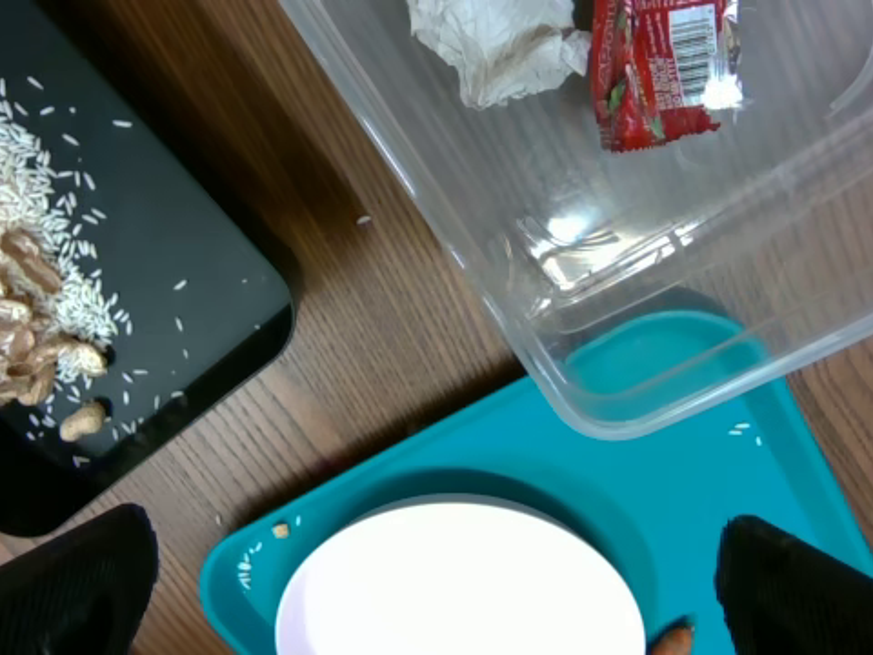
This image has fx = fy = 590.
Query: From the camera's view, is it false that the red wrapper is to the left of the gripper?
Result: Yes
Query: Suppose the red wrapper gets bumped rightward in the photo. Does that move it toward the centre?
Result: No
